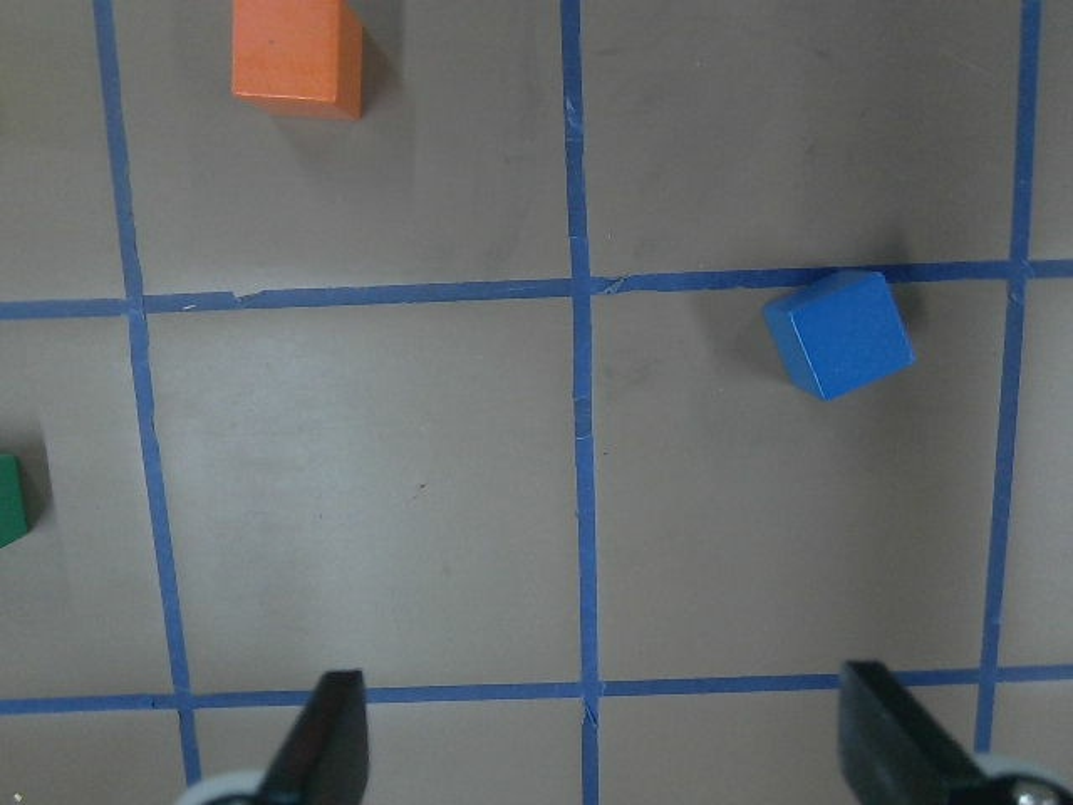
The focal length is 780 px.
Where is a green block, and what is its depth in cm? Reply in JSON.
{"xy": [12, 512], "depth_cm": 43.7}
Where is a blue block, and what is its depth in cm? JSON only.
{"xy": [840, 336], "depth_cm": 37.7}
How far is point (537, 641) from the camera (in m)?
0.462
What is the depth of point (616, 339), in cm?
43.1
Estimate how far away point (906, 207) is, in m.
0.417
